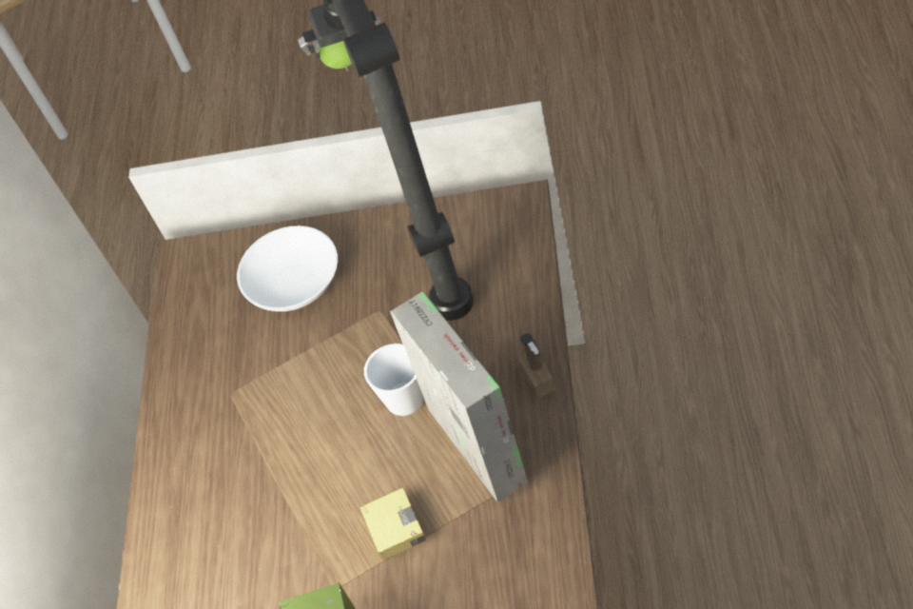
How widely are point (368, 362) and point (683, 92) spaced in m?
1.49

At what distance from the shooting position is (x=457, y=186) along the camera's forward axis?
2389 millimetres

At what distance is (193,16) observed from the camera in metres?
3.71

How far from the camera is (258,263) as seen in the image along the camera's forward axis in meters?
2.30

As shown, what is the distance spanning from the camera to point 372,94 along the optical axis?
5.810 feet

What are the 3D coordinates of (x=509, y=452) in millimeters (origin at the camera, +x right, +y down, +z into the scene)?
(76, 214, 1876)

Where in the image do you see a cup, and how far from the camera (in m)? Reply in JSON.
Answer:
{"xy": [393, 376], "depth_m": 2.095}

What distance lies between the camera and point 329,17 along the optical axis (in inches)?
82.32

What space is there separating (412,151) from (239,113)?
1.69 m

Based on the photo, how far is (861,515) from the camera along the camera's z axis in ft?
8.16

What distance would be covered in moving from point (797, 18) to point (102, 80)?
1886mm

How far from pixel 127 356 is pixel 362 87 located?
1.21m

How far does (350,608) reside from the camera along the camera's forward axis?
178.7cm

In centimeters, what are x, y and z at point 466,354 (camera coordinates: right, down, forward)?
(1.4, 6.9, 178.5)

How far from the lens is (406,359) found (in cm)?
206.3

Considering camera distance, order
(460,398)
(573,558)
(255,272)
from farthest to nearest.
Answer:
(255,272), (573,558), (460,398)

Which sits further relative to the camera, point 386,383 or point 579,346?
point 579,346

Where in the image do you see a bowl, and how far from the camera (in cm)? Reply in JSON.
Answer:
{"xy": [287, 268], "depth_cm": 229.7}

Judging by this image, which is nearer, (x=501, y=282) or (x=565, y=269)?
(x=501, y=282)
